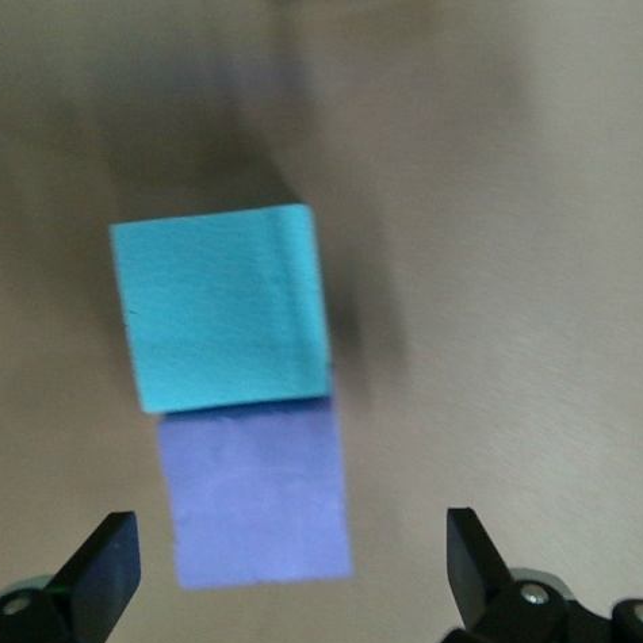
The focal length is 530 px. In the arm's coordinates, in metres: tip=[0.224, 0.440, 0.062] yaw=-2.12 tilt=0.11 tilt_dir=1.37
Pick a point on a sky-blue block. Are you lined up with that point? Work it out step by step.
Sky-blue block: pixel (224, 307)
Going straight down, the gripper lands at: (297, 503)
Error right in the picture ~ -0.021 m
Error up in the picture ~ 0.065 m
Picture right, in the arm's axes = (cos(yaw), sin(yaw)) = (cos(-2.12), sin(-2.12)) = (-0.522, -0.853)
Picture up, in the arm's axes = (-sin(yaw), cos(yaw)) = (0.853, -0.522)
Move = error right * picture right + error up * picture up = -0.021 * (-0.522, -0.853) + 0.065 * (0.853, -0.522) = (0.066, -0.016) m
Goal = tip + move = (0.224, 0.440) + (0.066, -0.016) = (0.290, 0.424) m
Distance to move = sqrt(0.066**2 + (-0.016)**2) = 0.068 m
Lined up (within 0.02 m)? 0.068 >= 0.02, so no
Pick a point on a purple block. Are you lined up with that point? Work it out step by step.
Purple block: pixel (253, 493)
Going straight down, the gripper lands at: (297, 503)
Error right in the picture ~ -0.014 m
Error up in the picture ~ 0.004 m
Picture right, in the arm's axes = (cos(yaw), sin(yaw)) = (cos(-2.12), sin(-2.12)) = (-0.522, -0.853)
Picture up, in the arm's axes = (-sin(yaw), cos(yaw)) = (0.853, -0.522)
Move = error right * picture right + error up * picture up = -0.014 * (-0.522, -0.853) + 0.004 * (0.853, -0.522) = (0.011, 0.010) m
Goal = tip + move = (0.224, 0.440) + (0.011, 0.010) = (0.235, 0.450) m
Distance to move = sqrt(0.011**2 + 0.010**2) = 0.015 m
Lined up (within 0.02 m)? 0.015 < 0.02, so yes
